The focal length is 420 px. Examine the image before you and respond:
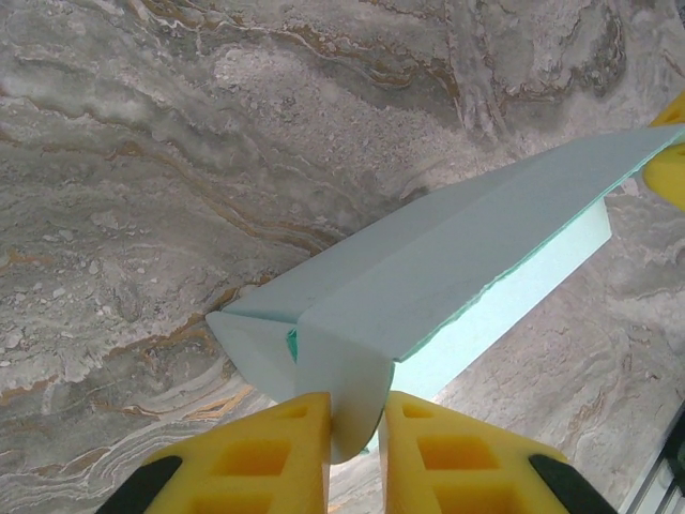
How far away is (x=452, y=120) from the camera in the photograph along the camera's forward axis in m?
0.29

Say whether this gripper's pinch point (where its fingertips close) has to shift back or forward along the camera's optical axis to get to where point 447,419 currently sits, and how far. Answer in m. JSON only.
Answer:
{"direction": "back", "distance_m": 0.018}

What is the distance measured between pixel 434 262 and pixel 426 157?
17.3 cm

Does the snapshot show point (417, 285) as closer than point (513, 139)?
Yes

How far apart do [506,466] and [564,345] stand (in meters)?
0.29

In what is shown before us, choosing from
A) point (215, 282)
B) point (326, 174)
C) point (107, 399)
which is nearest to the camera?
point (107, 399)

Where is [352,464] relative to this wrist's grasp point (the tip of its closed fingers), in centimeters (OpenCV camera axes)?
(0.1, 7.6, 13.1)

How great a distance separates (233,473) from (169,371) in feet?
0.44

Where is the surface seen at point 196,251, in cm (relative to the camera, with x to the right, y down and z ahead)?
(-7.1, -0.3, 19.8)

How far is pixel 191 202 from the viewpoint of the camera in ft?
0.65

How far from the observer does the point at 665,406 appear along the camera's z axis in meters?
0.37

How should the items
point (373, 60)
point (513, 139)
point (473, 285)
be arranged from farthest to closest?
point (513, 139), point (373, 60), point (473, 285)

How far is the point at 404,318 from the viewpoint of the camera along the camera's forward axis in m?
0.09

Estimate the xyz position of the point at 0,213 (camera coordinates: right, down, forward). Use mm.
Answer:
(-137, -17, 164)

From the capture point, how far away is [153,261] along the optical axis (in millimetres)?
188

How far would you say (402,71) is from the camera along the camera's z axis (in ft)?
0.89

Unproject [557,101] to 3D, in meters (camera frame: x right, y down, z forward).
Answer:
(0.174, -0.130, 0.346)

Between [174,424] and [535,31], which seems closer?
[174,424]

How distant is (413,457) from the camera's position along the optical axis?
6.3cm

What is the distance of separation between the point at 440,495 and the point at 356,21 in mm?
268

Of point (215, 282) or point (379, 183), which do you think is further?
point (379, 183)

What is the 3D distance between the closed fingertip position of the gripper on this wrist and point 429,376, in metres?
0.04

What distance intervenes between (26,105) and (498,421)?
307mm

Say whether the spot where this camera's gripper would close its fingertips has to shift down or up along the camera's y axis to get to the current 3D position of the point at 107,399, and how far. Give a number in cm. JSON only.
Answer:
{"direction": "down", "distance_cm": 2.5}

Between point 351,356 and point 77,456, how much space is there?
5.76 inches

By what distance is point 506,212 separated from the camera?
0.424 ft

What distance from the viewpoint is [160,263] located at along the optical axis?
0.622 feet
